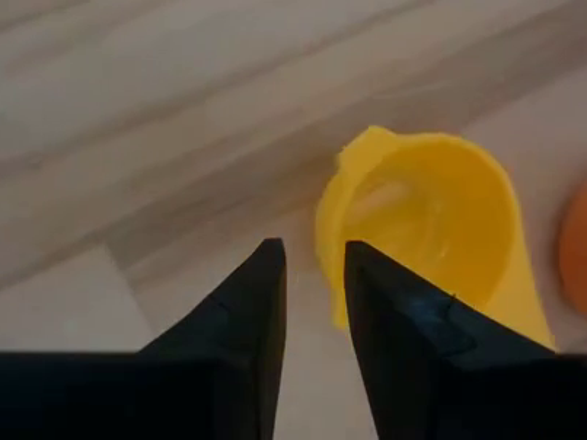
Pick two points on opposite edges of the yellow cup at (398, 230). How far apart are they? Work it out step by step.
Real span ≈ 6.7 cm
Edges: (317, 223), (523, 243)
Span in the image = √((523 − 317)² + (243 − 223)²) = 207 px
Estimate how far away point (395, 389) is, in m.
0.075
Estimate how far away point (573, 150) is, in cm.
19.2
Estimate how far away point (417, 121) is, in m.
0.174
